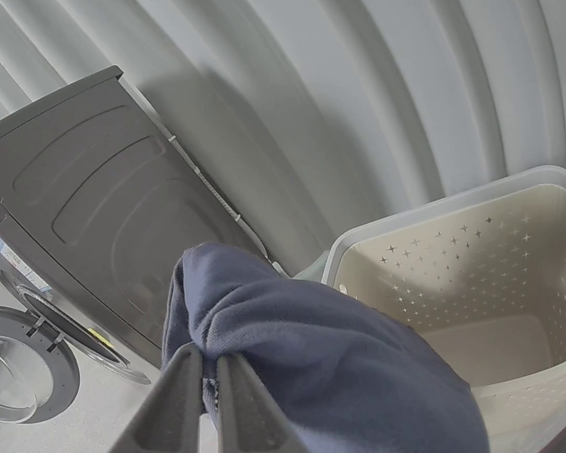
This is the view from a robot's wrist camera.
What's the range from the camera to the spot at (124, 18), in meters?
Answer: 0.488 m
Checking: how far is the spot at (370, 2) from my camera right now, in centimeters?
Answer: 46.7 cm
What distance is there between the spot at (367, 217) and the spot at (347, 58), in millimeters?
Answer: 458 mm
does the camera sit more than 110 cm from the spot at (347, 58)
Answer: no
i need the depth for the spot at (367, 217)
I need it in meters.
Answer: 0.830 m
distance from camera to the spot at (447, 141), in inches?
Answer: 24.6 in
